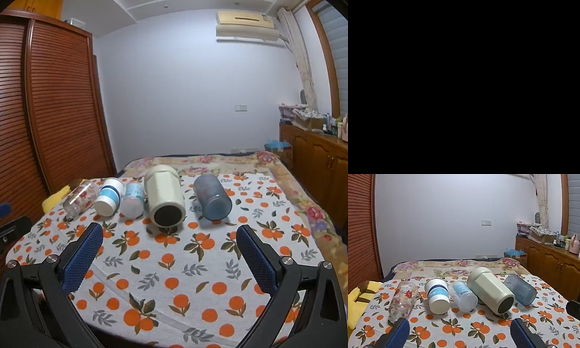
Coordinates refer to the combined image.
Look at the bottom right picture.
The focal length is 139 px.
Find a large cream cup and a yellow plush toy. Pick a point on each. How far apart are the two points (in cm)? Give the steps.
Large cream cup: at (492, 293), depth ~ 34.2 cm
Yellow plush toy: at (351, 310), depth ~ 43.9 cm
Difference in the image plane ~ 54.6 cm
Depth difference = 43.9 - 34.2 = 9.7 cm
Total distance = sqrt(difference in the image plane**2 + depth difference**2) = sqrt(54.6**2 + 9.7**2) = 55.5 cm
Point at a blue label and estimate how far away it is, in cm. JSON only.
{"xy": [460, 289], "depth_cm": 37.2}
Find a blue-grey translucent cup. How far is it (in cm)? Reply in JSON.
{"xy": [520, 292], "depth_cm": 38.3}
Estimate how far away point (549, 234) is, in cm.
163.3
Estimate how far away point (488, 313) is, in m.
0.362
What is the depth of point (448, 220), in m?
2.113
